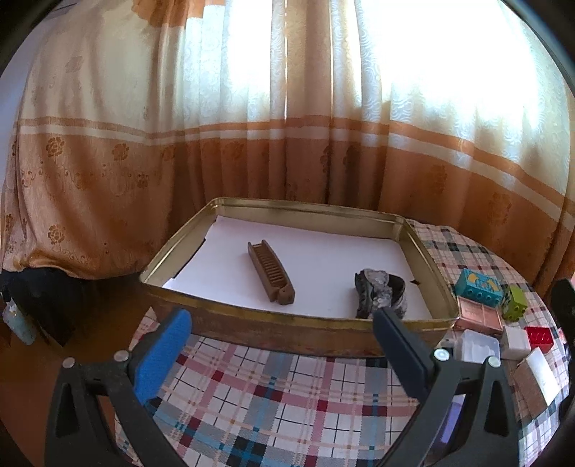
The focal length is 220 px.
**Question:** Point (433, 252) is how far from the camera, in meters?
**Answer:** 0.292 meters.

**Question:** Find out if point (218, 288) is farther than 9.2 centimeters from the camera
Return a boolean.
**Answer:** True

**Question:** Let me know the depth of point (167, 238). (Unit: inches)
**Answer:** 41.4 inches.

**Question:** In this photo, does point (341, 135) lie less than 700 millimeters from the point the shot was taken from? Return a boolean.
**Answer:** True

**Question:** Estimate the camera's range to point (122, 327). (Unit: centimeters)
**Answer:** 81.2 centimeters.

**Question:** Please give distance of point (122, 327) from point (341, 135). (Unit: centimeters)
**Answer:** 119.6 centimeters.

